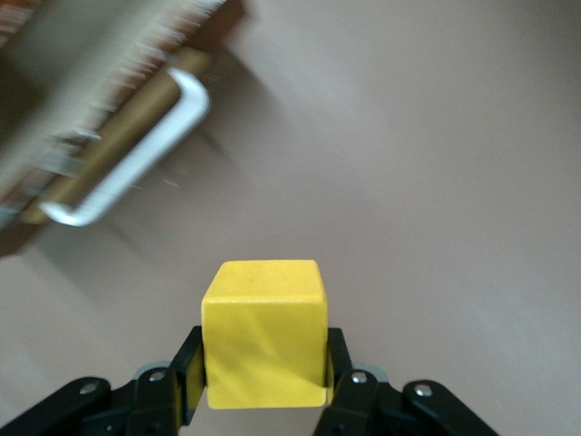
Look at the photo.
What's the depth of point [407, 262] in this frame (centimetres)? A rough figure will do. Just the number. 44
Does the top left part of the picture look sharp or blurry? Blurry
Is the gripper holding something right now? Yes, it is holding something between its fingers.
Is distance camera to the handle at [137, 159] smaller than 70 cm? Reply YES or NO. YES
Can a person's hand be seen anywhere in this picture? No, there is no person's hand in view.
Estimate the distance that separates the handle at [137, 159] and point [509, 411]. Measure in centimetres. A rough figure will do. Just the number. 54
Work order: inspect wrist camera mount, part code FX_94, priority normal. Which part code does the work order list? FX_94
